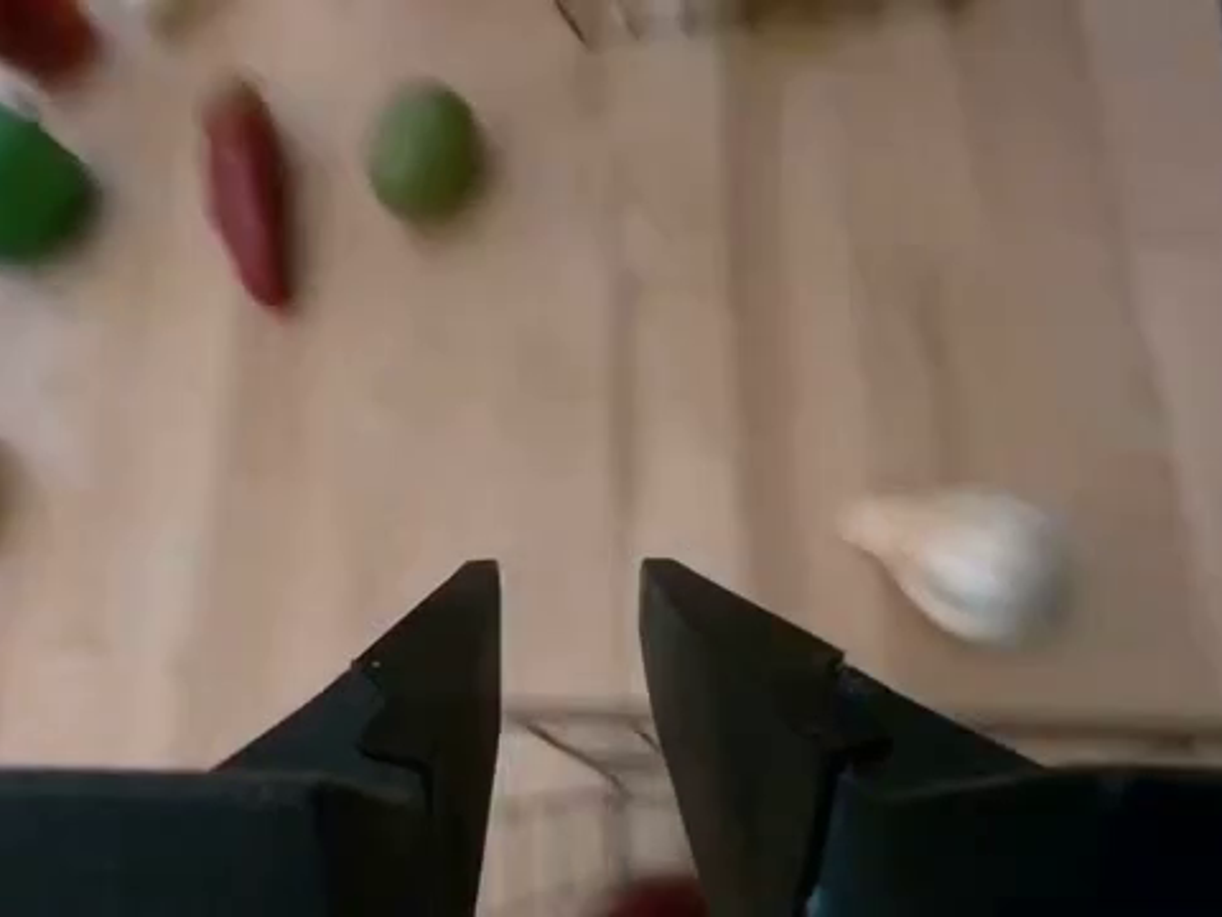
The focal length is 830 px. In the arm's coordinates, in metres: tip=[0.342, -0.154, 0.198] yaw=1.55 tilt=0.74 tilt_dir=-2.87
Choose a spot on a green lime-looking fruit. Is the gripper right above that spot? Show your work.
Green lime-looking fruit: at (426, 138)
Going straight down, the gripper lands at: (670, 713)
Offset right in the image ~ -0.083 m
Offset up in the image ~ 0.239 m
Image right, in the arm's axes = (cos(yaw), sin(yaw)) = (cos(1.55), sin(1.55)) = (0.021, 1.000)
Image up, in the arm's axes = (-sin(yaw), cos(yaw)) = (-1.000, 0.021)
Move = offset right * image right + offset up * image up = -0.083 * (0.021, 1.000) + 0.239 * (-1.000, 0.021) = (-0.241, -0.078) m
New position = tip + move = (0.342, -0.154) + (-0.241, -0.078) = (0.101, -0.232) m
Length of the move = sqrt((-0.241)**2 + (-0.078)**2) = 0.253 m
Lined up (within 0.02 m)? 0.253 >= 0.02, so no
